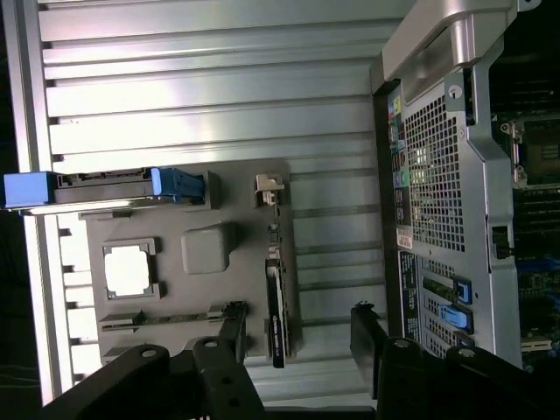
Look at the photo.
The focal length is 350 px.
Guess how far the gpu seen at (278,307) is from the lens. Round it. about 29 centimetres
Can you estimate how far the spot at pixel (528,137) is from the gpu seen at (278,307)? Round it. about 31 centimetres
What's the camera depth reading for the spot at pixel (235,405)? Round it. about 8 centimetres
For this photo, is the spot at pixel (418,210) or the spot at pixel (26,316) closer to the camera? the spot at pixel (418,210)
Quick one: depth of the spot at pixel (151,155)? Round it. about 37 centimetres
